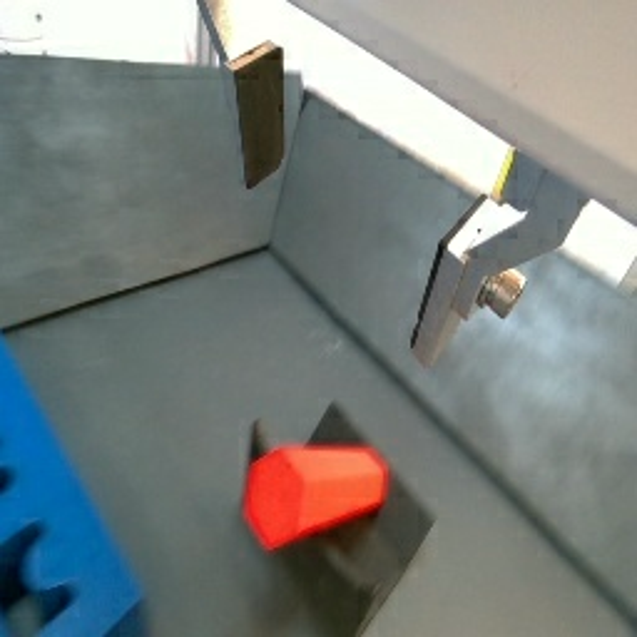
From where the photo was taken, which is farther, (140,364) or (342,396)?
(342,396)

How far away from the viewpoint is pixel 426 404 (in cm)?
44.9

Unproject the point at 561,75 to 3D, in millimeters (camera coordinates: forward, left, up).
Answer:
(60, -39, 29)

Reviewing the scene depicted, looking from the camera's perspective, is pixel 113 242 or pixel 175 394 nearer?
pixel 175 394

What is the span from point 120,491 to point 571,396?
43.3cm

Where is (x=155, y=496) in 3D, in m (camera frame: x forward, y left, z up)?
(0.316, 0.127, -0.107)

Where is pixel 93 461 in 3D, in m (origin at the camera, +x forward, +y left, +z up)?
(0.323, 0.182, -0.088)

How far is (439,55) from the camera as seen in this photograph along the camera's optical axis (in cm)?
7.1

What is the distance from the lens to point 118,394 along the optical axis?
0.37m

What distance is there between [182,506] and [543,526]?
1.123ft

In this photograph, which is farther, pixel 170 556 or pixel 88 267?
pixel 88 267

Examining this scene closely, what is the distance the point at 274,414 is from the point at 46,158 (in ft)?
1.05

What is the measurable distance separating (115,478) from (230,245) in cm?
29.7

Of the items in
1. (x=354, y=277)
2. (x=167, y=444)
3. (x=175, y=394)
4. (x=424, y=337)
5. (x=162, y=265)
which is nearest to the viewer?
(x=424, y=337)

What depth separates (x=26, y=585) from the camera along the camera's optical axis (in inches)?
9.76

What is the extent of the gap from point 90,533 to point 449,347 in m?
0.38

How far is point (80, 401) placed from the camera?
0.36 meters

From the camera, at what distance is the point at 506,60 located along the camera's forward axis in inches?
2.53

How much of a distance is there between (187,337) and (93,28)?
0.64m

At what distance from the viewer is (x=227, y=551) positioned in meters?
0.30

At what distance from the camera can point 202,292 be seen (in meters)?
0.50

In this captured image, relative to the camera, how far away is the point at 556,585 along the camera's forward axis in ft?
1.13

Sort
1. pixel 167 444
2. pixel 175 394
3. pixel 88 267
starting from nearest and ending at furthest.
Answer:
1. pixel 167 444
2. pixel 175 394
3. pixel 88 267
